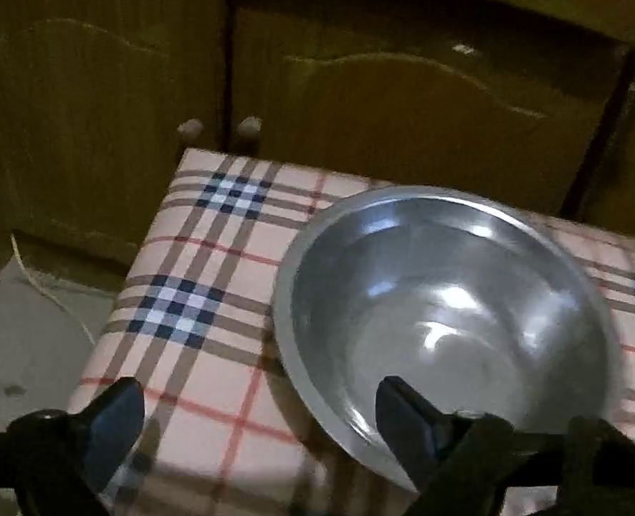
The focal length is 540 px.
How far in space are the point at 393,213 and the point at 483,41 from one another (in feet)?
0.86

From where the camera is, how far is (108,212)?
0.68 meters

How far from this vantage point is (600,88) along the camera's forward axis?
43.4 centimetres

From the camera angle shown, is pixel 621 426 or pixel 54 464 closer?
pixel 54 464

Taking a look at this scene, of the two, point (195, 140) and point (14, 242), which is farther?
point (14, 242)

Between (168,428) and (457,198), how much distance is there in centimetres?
18.4

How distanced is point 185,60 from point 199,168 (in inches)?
7.80

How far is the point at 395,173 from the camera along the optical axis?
551 millimetres

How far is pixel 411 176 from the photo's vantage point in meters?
0.55

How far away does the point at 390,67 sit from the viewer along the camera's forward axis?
0.48m

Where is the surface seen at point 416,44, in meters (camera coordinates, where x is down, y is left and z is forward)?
(-0.194, -0.094, 0.454)

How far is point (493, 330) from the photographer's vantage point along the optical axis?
272mm

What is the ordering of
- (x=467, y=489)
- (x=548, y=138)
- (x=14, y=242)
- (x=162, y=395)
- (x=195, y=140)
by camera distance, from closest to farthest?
(x=467, y=489) → (x=162, y=395) → (x=548, y=138) → (x=195, y=140) → (x=14, y=242)

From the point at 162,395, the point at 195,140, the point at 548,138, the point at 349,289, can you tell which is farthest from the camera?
the point at 195,140

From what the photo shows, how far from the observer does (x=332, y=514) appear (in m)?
0.21

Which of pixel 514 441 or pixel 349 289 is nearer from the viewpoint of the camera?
pixel 514 441

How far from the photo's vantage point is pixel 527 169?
1.678ft

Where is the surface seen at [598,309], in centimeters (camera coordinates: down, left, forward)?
(2.6, -14.5, 24.7)

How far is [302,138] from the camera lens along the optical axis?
0.55 metres

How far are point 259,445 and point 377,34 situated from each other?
37.7 centimetres

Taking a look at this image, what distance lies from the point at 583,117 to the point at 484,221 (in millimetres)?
278

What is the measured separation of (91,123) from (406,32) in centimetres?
37.5

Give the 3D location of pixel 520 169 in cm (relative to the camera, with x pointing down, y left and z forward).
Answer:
(-9.0, -20.9, 51.3)
